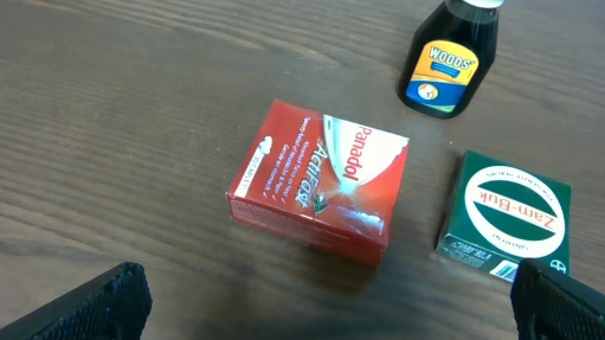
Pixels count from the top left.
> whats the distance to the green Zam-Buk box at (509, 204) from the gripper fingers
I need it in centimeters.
approximately 16.0 centimeters
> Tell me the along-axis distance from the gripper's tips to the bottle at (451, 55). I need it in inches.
approximately 6.6 inches
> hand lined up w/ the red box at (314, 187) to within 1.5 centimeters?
nope
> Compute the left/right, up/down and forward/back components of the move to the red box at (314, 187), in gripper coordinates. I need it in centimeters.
left: 0.3 centimeters, down: 3.8 centimeters, forward: 10.3 centimeters
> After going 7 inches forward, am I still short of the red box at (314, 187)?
nope
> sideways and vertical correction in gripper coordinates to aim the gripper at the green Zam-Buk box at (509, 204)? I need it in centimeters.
right: 10.6 centimeters, down: 5.2 centimeters
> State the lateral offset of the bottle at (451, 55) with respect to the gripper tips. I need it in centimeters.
right: 8.1 centimeters
